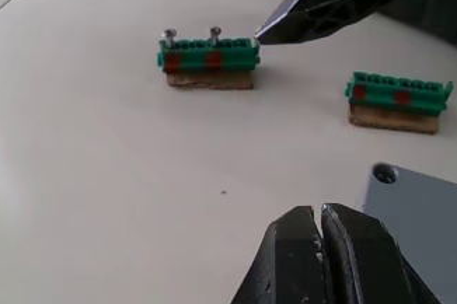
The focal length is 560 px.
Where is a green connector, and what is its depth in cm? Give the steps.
Location: (384, 91)
Opposite edges: (347, 89), (446, 99)
Apparent span = sqrt((446 - 347)**2 + (99 - 89)**2) = 100 px
Real span ~ 4.7 cm
Depth = focal length * real span / apparent span = 560 * 4.7 / 100 = 26.3 cm
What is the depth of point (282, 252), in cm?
7.5
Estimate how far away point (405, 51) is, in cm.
31.1
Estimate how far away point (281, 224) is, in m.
0.084
